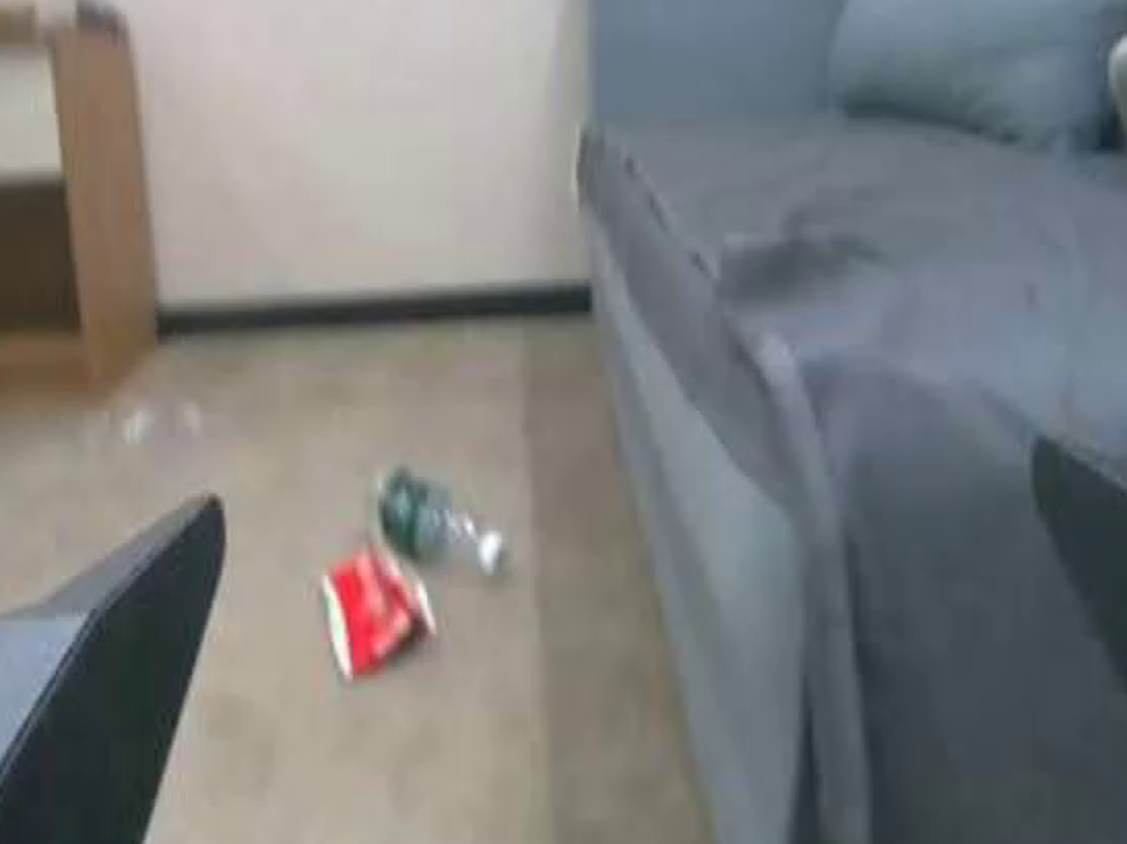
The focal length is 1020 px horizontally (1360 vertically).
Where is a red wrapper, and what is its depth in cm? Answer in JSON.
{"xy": [376, 607], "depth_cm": 96.4}
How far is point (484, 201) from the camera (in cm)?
190.4
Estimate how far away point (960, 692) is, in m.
0.39
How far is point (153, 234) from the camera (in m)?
1.88
